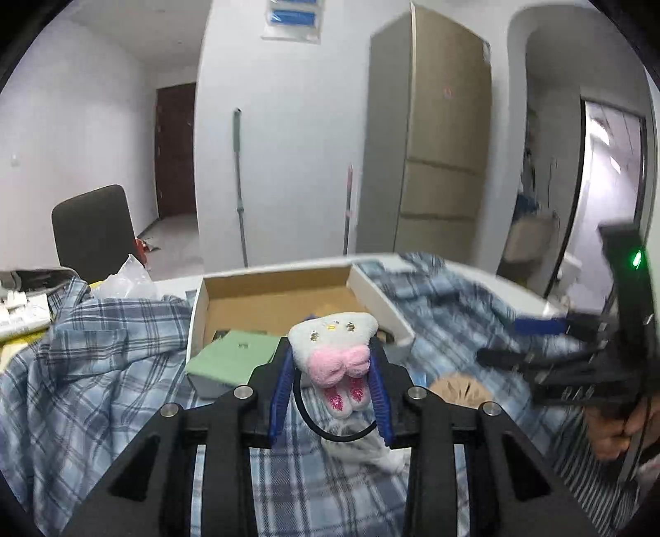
measured distance the spot at pixel (405, 131) to the plush toy near (332, 351) (inches) = 43
d(the spot at pixel (262, 224), the spot at pixel (228, 319)) (inches) = 45
3D distance between the spot at pixel (194, 250) and the spot at pixel (390, 82) (inches) = 92
closest to lens, the spot at pixel (194, 250) or the plush toy near (332, 351) = plush toy near (332, 351)
